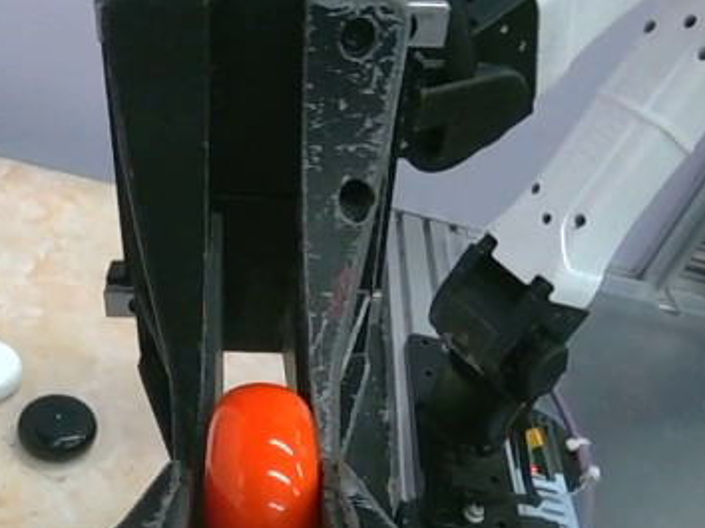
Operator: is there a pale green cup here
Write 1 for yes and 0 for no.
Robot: 0
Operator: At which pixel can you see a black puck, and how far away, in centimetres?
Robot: (58, 425), 48.4cm
